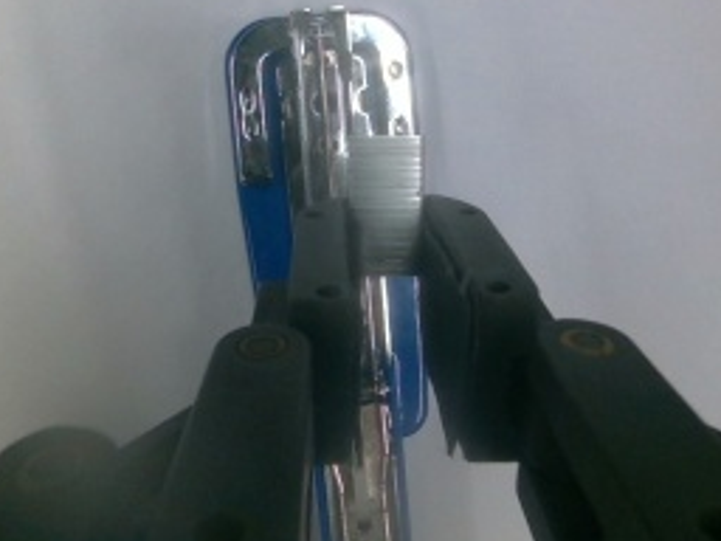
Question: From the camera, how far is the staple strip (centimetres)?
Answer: ~10.5 centimeters.

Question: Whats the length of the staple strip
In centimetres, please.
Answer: ~2.4 centimeters.

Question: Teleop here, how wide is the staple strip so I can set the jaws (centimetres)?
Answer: ~1.2 centimeters.

